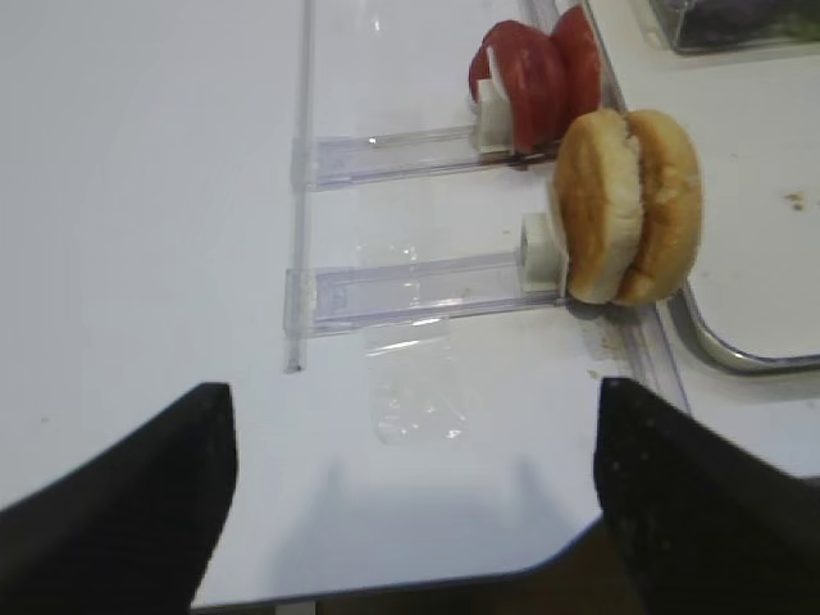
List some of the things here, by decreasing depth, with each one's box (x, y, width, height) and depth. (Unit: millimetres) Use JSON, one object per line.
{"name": "red tomato", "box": [552, 5, 50, 126], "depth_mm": 344}
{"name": "red tomato", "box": [470, 20, 98, 134], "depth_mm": 337}

